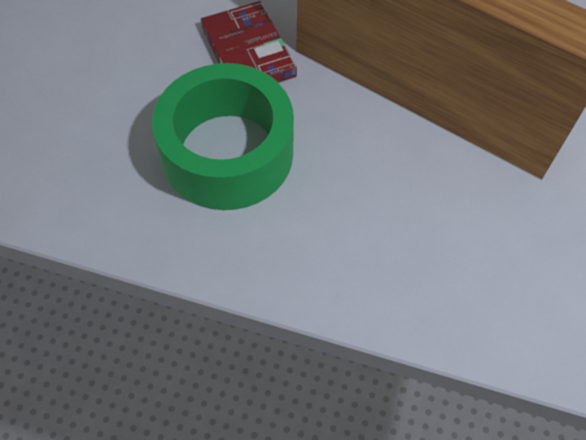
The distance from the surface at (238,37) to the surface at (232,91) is 7.7 cm.
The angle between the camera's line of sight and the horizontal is 61°.
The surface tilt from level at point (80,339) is 0°.
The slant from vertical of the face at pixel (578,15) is 90°.
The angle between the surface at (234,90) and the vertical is 0°.
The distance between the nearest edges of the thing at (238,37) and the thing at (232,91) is 0.5 cm.
